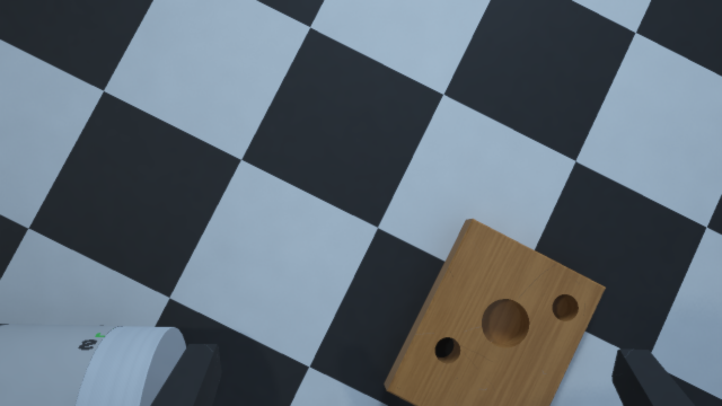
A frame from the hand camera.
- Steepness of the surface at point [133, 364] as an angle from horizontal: 53 degrees
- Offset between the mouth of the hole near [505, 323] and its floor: 0.9 centimeters
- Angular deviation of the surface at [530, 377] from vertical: 90 degrees
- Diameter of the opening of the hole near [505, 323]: 1.6 centimeters
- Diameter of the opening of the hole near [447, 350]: 0.8 centimeters
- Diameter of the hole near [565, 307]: 0.9 centimeters
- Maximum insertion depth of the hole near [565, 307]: 1.0 centimeters
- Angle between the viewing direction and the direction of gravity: 5 degrees
